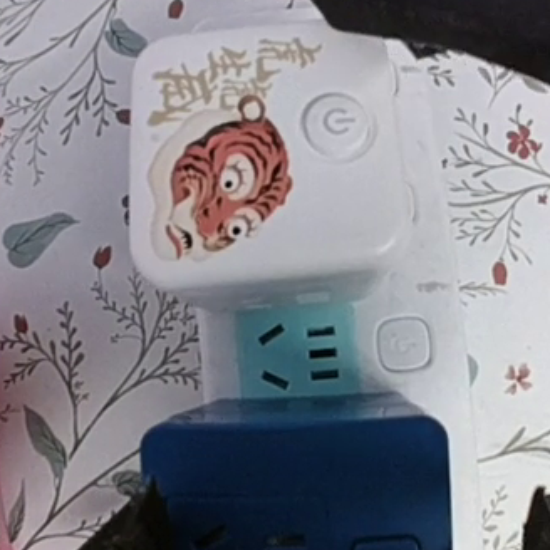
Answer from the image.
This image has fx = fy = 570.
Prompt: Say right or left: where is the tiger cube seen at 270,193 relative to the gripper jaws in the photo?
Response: left

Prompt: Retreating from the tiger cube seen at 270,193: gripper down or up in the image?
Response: down

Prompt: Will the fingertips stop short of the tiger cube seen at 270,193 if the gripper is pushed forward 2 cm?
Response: Yes

